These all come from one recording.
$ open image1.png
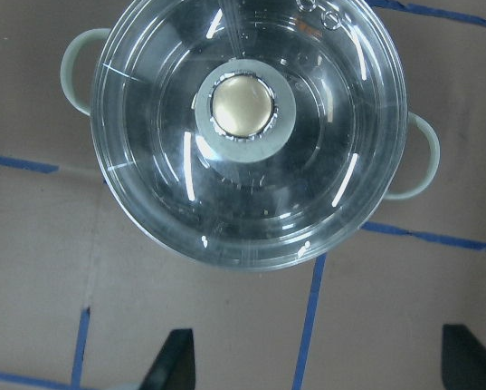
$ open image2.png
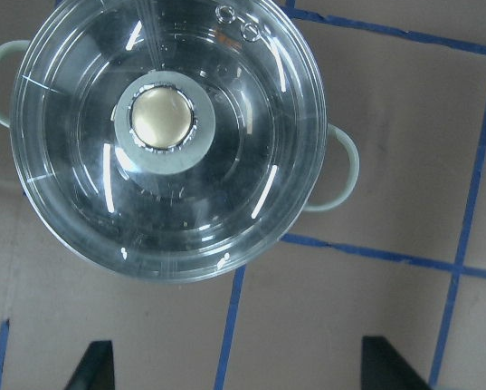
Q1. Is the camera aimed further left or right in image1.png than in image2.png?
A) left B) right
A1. A) left

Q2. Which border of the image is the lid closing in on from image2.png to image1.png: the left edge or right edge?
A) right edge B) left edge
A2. A) right edge

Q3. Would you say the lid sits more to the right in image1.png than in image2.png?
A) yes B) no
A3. A) yes

